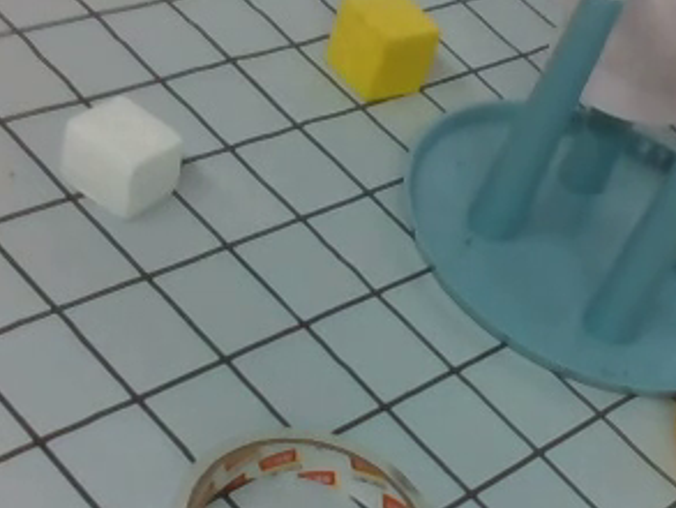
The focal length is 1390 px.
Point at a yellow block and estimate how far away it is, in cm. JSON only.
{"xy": [381, 45], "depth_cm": 65.1}
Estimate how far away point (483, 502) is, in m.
0.515
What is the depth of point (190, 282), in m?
0.547
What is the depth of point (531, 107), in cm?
57.2
